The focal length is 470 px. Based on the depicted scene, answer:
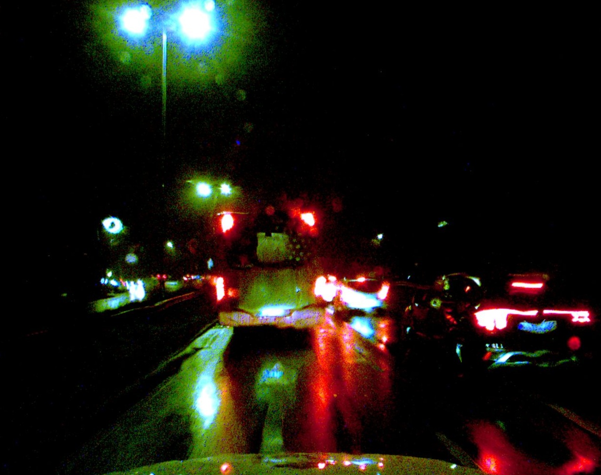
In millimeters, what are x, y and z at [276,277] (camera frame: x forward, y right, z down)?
(10798, -558, 909)

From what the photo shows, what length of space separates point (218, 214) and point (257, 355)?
132 inches

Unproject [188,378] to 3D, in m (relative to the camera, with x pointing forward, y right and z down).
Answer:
(7.01, -1.72, 2.14)

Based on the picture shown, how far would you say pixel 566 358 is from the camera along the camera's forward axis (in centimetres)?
594

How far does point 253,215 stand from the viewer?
10.9 metres

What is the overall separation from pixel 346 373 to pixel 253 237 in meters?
4.61

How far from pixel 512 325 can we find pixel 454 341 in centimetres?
106

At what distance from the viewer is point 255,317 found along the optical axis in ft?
35.3

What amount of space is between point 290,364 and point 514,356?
5.66 metres

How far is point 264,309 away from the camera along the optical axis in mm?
10787

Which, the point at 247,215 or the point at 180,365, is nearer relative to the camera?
the point at 180,365

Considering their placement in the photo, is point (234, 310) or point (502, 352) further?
point (234, 310)

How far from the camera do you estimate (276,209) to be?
1103cm

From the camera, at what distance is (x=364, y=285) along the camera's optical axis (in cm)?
1816

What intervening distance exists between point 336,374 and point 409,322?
2.75 meters

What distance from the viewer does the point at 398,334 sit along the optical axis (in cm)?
1182

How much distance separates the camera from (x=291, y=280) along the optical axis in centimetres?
1085

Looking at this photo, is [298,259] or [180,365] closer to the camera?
[180,365]

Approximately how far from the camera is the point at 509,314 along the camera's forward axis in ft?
20.0

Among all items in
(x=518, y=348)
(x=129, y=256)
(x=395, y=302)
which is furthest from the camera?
(x=129, y=256)

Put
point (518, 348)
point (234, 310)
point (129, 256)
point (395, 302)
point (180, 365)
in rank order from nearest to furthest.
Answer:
1. point (518, 348)
2. point (180, 365)
3. point (234, 310)
4. point (395, 302)
5. point (129, 256)

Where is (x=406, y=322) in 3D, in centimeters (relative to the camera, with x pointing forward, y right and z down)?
(941, 214, 170)

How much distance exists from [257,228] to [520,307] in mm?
6257
